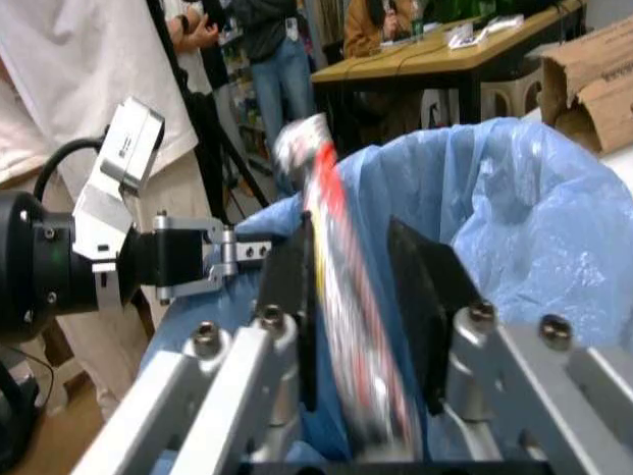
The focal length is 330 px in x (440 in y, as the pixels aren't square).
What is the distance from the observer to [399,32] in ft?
6.360

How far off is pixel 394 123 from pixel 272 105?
0.790 m

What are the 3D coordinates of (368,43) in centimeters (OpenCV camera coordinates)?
(31.0, -86.8, 196.0)

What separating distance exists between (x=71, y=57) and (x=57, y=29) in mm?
42

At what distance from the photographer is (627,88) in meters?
0.336

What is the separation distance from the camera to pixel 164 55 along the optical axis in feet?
2.491

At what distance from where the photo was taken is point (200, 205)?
80.9cm

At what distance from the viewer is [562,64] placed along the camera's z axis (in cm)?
34.5

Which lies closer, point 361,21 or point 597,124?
point 597,124

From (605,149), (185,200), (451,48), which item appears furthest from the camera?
(451,48)

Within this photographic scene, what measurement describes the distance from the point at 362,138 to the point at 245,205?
1.172 meters

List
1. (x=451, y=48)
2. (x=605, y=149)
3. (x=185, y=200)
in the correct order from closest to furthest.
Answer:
1. (x=605, y=149)
2. (x=185, y=200)
3. (x=451, y=48)

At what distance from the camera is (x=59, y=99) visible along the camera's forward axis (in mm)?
694

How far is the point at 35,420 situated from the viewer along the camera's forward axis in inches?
59.94

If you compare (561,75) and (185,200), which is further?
(185,200)

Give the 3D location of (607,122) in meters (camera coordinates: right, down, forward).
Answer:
(0.293, -0.086, 0.328)

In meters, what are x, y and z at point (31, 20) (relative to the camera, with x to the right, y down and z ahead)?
(-0.562, -0.319, 0.646)

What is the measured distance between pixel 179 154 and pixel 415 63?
87.9 cm

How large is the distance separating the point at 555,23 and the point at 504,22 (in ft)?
0.656

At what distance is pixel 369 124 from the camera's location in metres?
2.198

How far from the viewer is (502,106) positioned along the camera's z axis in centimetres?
197.3

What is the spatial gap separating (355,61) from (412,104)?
0.425m

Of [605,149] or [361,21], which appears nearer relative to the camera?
[605,149]
